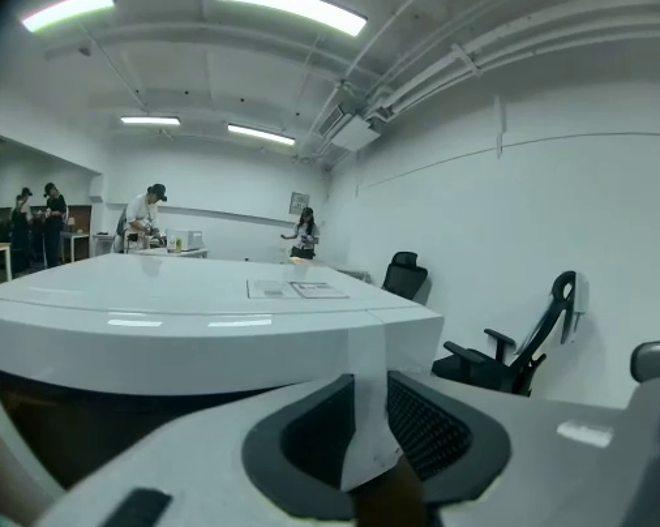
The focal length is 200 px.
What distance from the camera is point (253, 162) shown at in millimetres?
4384

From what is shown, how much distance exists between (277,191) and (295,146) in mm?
1117

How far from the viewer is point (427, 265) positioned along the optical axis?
1.84 meters

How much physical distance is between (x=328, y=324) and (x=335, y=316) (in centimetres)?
1.6

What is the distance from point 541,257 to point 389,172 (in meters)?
2.27

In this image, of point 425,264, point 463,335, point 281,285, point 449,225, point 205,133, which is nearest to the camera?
point 281,285

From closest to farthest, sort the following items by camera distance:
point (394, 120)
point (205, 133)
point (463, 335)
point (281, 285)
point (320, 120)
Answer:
point (281, 285), point (463, 335), point (394, 120), point (320, 120), point (205, 133)

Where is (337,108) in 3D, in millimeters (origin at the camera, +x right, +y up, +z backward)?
(27, 2184, -2432)

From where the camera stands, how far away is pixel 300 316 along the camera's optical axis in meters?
0.14

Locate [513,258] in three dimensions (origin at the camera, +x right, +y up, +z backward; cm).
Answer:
(129.8, 5.9, -104.9)

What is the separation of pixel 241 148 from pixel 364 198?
3.25 meters

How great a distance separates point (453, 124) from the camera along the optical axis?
163.3 centimetres

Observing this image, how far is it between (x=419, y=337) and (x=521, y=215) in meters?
1.60

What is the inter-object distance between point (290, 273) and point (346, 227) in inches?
141.61

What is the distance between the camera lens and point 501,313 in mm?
1077

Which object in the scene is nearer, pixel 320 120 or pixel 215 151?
pixel 320 120

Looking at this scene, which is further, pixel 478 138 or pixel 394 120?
pixel 394 120

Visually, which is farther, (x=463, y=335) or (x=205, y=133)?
(x=205, y=133)

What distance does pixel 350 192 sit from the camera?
381.1 centimetres

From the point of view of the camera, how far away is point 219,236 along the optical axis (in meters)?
4.47

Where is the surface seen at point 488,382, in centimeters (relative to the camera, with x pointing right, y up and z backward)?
(81.4, -62.9, -71.7)

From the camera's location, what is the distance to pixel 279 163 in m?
4.59

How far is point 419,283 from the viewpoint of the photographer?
1707 millimetres
